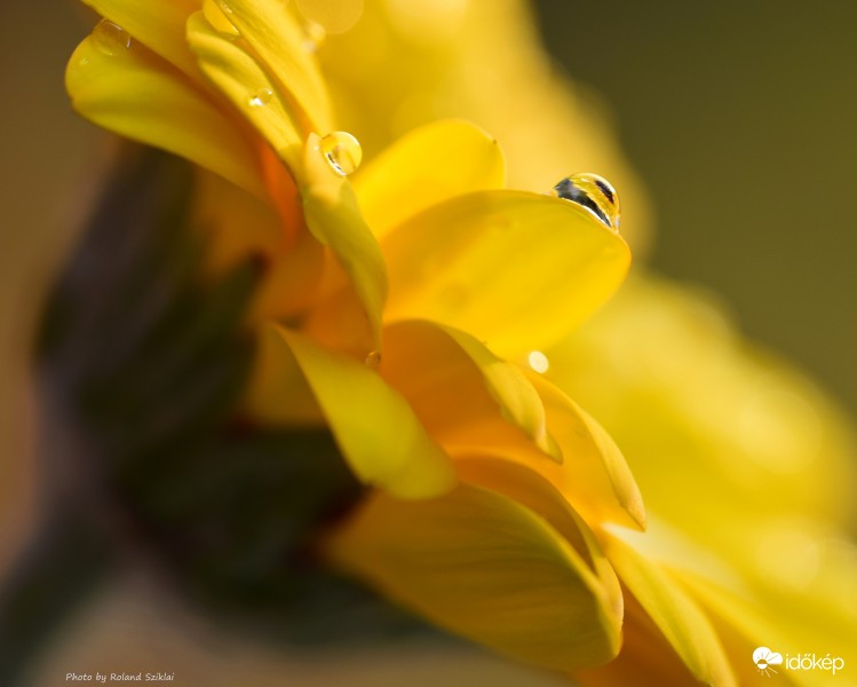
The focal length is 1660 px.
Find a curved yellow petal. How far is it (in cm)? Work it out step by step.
Location: (485, 574)
Edges: (352, 519), (618, 631)
Size in pixels = √((618 − 352)² + (631 − 519)²) = 289 px
Actual size ≈ 1.5 cm
Depth = focal length × actual size / size in pixels = 1660 × 1.5 / 289 = 8.6 cm
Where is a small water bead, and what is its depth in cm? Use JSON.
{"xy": [592, 197], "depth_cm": 9.6}
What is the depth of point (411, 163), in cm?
9.4
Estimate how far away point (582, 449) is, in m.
0.08
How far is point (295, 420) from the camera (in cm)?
9.8
